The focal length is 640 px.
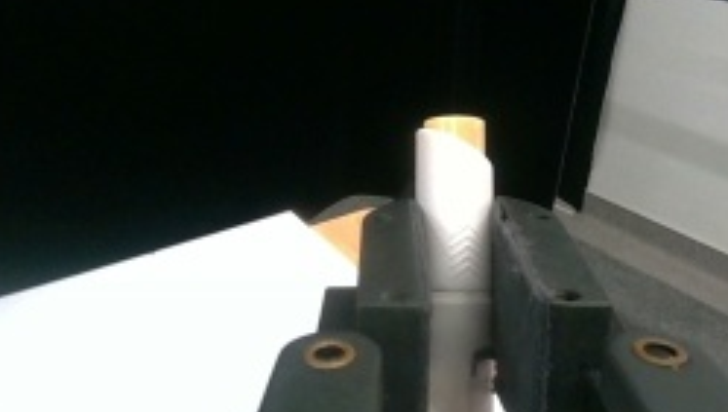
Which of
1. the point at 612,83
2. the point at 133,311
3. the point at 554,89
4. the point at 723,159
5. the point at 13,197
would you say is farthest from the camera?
the point at 612,83

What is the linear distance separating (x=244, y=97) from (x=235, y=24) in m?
0.107

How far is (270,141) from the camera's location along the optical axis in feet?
3.362

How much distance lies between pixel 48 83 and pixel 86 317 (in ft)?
1.456

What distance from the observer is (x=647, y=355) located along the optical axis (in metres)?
0.066

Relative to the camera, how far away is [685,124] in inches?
60.40

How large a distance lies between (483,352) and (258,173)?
96.2 centimetres

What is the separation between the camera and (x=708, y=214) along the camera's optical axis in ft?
5.082

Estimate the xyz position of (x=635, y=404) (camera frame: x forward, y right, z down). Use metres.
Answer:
(0.059, 0.026, 0.019)

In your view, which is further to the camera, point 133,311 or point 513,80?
point 513,80

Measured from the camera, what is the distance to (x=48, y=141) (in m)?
0.802

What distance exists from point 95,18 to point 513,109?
2.594 ft

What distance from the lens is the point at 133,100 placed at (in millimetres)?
854

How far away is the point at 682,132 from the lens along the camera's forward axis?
1.550 m

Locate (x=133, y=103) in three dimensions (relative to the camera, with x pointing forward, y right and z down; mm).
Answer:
(855, -302, -134)

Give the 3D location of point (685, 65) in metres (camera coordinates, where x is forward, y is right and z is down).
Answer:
(1.495, 0.778, -0.340)

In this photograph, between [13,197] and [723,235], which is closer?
[13,197]

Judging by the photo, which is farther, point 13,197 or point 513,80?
point 513,80

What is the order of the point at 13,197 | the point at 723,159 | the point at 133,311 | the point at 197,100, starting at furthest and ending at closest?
1. the point at 723,159
2. the point at 197,100
3. the point at 13,197
4. the point at 133,311

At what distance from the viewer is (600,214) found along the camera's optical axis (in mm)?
1811

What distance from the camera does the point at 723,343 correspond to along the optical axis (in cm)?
134.4

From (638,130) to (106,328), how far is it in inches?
60.89

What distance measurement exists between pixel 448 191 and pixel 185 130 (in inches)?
34.38
